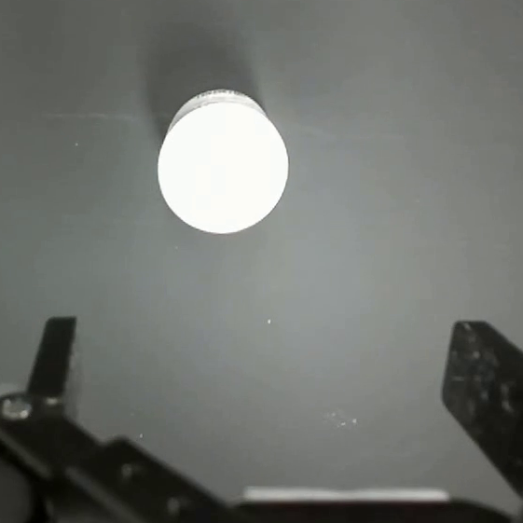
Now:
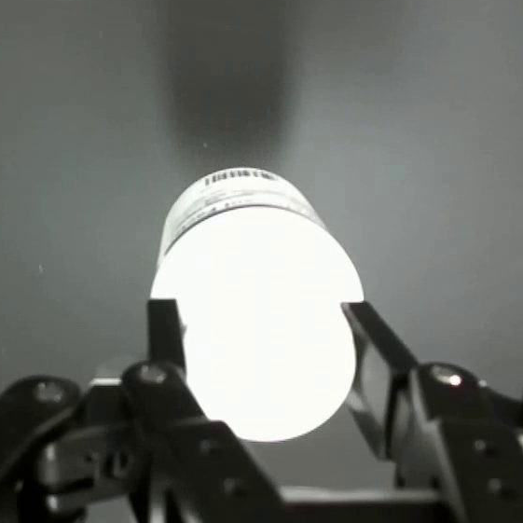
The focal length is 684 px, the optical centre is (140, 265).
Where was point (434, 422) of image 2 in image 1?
on the gripper
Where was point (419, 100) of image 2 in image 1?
[443, 272]
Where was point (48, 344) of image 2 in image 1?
hidden
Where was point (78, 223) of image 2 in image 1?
[174, 396]
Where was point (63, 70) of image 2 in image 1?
[154, 281]
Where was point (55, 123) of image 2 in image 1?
[149, 321]
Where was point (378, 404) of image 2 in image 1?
on the gripper
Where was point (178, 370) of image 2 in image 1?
on the gripper
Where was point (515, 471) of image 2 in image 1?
on the gripper
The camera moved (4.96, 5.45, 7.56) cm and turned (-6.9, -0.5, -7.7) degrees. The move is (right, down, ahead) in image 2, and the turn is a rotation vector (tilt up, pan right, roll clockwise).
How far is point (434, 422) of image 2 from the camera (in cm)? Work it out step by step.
Same point in image 1: it moves with the camera, so can't triangulate
Depth by eye ≈ 10.7 cm
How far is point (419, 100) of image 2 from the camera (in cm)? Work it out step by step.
Same point in image 1: (443, 272)
Lens distortion: small
With the camera's turn undone = (443, 272) rotated by (6.9, 0.5, 7.7) degrees = (453, 231)
Parallax in y = 231 − 100 = 131 px
Pixels from centre = 231 − 265 = -34 px
Depth = (focal length × move down − pixels from centre × move ahead) / parallax = (684 × 5.45 − (-34) × 7.56) / 131 = (3727.8 − (-257.04)) / 131 = 3984.84 / 131 = 30.4 cm
